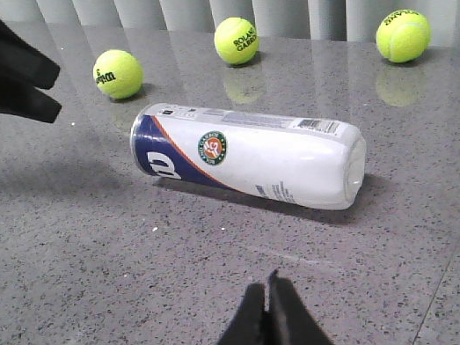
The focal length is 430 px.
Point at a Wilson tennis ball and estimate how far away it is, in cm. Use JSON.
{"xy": [236, 40], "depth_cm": 63.4}
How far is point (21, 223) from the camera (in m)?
0.415
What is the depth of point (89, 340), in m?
0.294
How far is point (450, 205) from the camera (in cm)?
35.1
